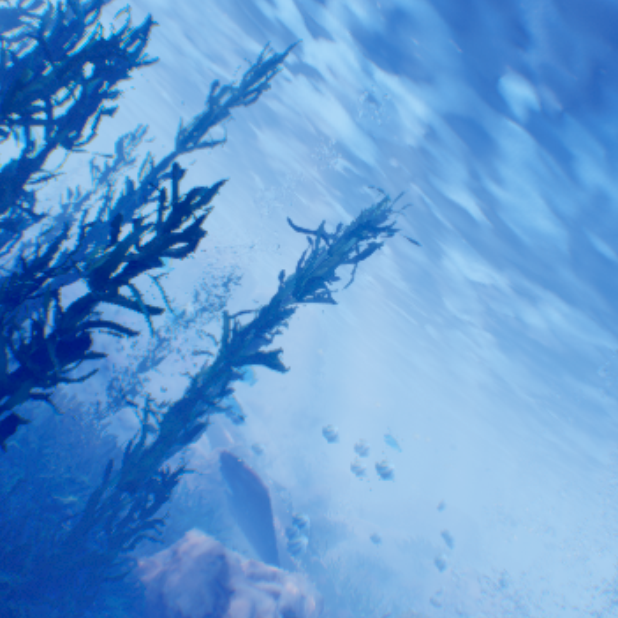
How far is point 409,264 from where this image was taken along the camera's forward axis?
2734 centimetres

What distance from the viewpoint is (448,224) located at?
67.0 ft

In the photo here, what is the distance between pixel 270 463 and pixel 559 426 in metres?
16.9

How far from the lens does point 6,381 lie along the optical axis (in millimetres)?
5788

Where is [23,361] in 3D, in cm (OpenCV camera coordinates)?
(-284, 50, 580)

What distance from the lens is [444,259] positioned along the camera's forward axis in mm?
23574

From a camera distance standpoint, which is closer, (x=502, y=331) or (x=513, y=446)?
(x=502, y=331)

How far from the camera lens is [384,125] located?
17.5 metres

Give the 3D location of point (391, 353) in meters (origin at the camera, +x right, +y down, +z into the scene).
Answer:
(7.61, 3.77, 51.50)

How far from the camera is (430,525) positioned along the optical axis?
43571mm

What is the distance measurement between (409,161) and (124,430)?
1669cm

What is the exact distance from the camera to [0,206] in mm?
6907

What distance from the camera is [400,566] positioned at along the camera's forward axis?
101ft

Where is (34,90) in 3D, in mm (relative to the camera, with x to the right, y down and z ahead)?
(-2876, -2315, 5832)

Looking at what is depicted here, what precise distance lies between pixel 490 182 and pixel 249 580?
12.0 metres

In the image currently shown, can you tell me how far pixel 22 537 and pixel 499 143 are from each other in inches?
516

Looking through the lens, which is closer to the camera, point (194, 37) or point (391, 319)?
point (194, 37)

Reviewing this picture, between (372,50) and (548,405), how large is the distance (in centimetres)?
2353

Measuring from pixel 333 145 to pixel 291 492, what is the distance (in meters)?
16.3

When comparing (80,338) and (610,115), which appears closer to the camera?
(80,338)

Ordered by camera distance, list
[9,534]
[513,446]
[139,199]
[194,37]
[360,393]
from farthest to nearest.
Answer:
[360,393], [513,446], [194,37], [139,199], [9,534]

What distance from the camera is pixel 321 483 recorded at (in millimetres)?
28407

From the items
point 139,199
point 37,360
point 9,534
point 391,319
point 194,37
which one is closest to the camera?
point 37,360
